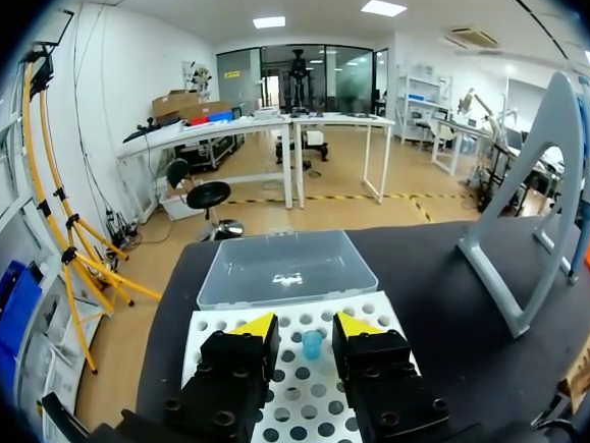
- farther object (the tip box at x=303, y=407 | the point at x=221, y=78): The point at x=221, y=78
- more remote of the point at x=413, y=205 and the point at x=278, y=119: The point at x=413, y=205
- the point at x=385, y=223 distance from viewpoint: 160 cm
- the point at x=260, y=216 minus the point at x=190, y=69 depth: -110 cm
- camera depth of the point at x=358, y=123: 139 cm
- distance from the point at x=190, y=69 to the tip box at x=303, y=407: 446 cm
